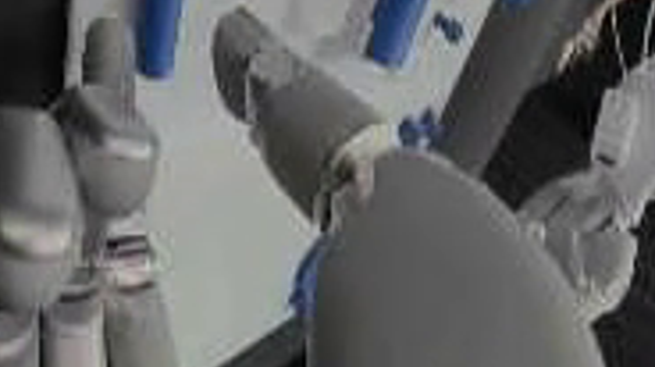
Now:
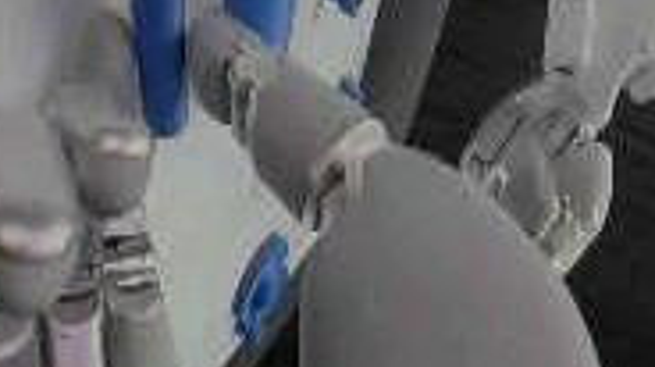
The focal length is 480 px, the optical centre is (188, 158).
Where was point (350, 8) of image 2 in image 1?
[452, 38]
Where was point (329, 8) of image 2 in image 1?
[437, 36]
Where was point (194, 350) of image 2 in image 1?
[268, 289]
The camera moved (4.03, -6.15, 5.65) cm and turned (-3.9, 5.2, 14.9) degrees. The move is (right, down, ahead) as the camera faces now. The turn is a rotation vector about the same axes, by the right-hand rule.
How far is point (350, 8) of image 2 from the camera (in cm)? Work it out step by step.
In image 1: (452, 38)
Lens distortion: too large to triangulate
Depth ≈ 22.9 cm
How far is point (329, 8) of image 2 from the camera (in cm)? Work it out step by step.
In image 1: (437, 36)
Lens distortion: too large to triangulate
Depth ≈ 25.7 cm
